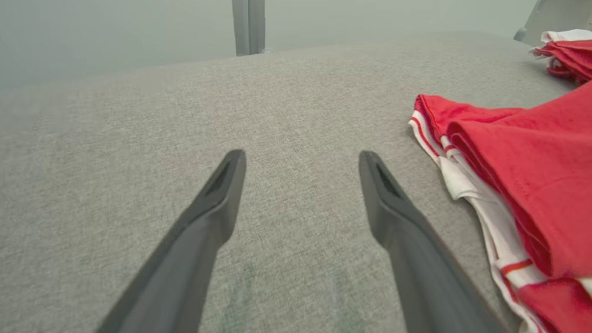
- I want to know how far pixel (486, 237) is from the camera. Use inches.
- 6.6 inches
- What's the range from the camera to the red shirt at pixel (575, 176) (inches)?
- 6.7 inches
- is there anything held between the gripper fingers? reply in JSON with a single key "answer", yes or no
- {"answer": "no"}
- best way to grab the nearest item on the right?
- Gently pinch a folded edge
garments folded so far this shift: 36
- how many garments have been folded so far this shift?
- 36 garments
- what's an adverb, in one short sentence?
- An adverb is a word that modifies a verb, an adjective or another adverb.
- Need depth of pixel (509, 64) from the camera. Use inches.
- 14.5 inches
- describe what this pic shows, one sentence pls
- Two dark gripper fingers are open above a grey textured surface, with red and white fabric items on the right side and a pale wall behind.
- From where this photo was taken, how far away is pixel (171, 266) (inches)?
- 2.6 inches
